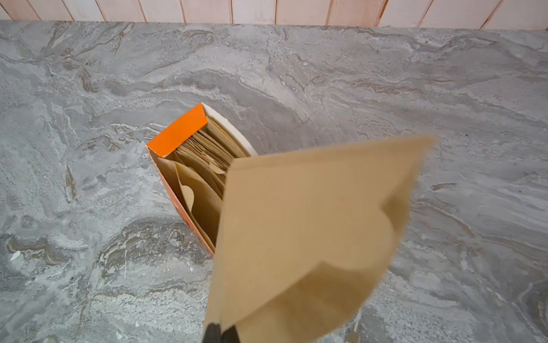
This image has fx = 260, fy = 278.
Q: Need to know if pixel <154, 1> is further from the camera than pixel <132, 178>. Return JSON.
A: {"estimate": true}
Q: What's the range from the camera to pixel <41, 136>, in centimetres? Return JSON.
A: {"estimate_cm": 30.6}
Q: What is the distance between pixel <154, 1> and pixel <149, 163>, measured point to point, in centimetres? Return JSON.
A: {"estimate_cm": 25.5}
Q: Camera distance of pixel <149, 163>, in centimetres? Return JSON.
A: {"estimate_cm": 29.5}
Q: Which one is less deep in the scene, pixel <94, 101> or pixel <425, 221>? Return JSON.
A: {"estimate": "pixel <425, 221>"}
Q: How far apart, point to point, are pixel <41, 136> and pixel <132, 178>, in centimetres? Return JSON.
A: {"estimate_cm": 16.2}
